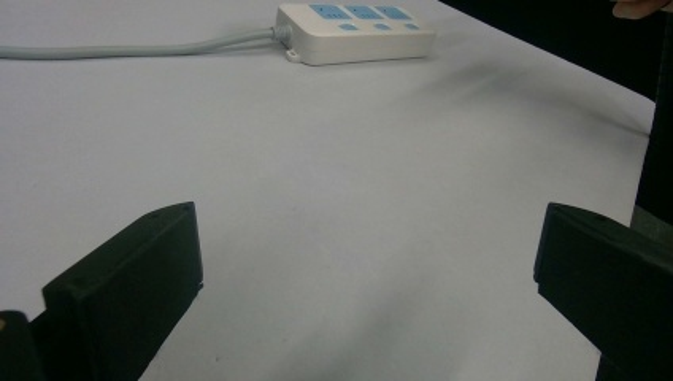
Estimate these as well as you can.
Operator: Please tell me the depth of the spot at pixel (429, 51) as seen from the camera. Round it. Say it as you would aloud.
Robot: sixteen inches
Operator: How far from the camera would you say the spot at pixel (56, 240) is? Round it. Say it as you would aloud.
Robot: six inches
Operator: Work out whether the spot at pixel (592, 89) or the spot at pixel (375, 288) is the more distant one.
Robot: the spot at pixel (592, 89)
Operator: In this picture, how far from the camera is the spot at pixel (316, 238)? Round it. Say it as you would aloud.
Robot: seven inches
